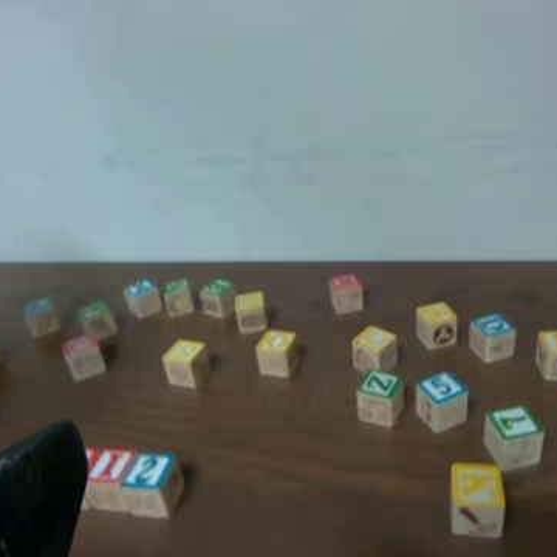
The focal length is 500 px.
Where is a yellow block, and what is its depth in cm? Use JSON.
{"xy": [478, 489], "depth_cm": 31.1}
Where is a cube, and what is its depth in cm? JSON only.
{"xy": [512, 430], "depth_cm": 35.0}
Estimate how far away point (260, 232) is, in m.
0.667
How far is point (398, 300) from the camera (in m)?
0.570
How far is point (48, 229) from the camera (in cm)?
72.1
